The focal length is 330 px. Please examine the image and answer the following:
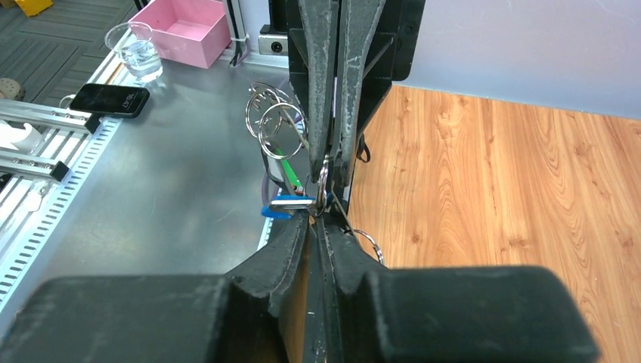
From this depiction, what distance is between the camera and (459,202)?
1.844 ft

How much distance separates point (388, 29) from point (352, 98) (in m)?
0.06

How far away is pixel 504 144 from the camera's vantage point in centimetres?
62.7

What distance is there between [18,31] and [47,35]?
0.20 metres

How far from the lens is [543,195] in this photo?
22.47 inches

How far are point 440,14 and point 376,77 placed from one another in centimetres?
56.1

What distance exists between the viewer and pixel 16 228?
1.726ft

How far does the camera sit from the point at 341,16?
108 millimetres

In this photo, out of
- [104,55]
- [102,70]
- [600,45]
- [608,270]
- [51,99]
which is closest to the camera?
[608,270]

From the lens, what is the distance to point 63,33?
6.936ft

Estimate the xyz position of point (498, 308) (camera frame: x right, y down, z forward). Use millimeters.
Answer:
(18, 13, 32)

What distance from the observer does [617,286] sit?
0.49 metres

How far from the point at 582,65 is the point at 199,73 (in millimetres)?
789

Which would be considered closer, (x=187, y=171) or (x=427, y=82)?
(x=187, y=171)

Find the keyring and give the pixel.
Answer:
(323, 180)

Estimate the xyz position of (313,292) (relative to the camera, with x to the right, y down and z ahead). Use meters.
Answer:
(-0.006, 0.167, 0.480)

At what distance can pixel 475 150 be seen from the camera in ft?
2.03

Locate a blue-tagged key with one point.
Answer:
(286,204)

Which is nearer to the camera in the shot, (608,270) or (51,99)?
(608,270)

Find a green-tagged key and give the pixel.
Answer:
(286, 169)
